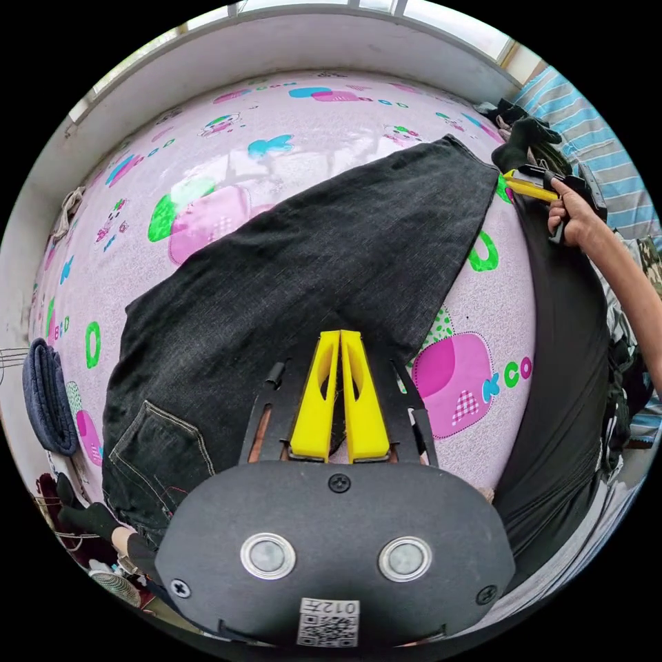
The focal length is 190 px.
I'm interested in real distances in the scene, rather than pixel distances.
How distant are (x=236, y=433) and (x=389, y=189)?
1.013 ft

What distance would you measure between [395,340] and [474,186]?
31.5cm

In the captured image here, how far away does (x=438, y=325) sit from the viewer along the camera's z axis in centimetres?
18.5

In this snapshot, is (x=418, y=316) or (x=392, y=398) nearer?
(x=392, y=398)

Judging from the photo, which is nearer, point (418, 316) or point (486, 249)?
point (418, 316)

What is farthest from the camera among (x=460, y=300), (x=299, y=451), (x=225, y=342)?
(x=460, y=300)

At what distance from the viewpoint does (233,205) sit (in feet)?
0.609

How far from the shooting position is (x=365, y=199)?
0.187 m

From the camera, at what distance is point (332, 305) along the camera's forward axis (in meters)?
0.160

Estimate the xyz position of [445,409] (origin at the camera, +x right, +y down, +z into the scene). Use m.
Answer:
(0.118, 0.077, 0.176)

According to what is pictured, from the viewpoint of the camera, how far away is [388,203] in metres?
0.187

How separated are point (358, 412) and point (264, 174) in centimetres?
29.0

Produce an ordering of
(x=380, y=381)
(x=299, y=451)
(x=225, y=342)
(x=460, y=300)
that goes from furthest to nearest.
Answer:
(x=460, y=300)
(x=225, y=342)
(x=380, y=381)
(x=299, y=451)

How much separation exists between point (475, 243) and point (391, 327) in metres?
0.190

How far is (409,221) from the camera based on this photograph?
183 mm

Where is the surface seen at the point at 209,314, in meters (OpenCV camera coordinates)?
(-0.114, -0.020, 0.155)

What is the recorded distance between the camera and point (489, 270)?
0.657ft

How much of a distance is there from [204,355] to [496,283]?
0.347 m

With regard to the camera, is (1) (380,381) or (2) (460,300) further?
(2) (460,300)

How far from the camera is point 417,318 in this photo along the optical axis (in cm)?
16.6

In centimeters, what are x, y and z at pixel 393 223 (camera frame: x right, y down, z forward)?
(6.3, -11.9, 17.9)

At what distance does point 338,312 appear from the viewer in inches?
6.31

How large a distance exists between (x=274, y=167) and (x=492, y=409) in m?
0.420
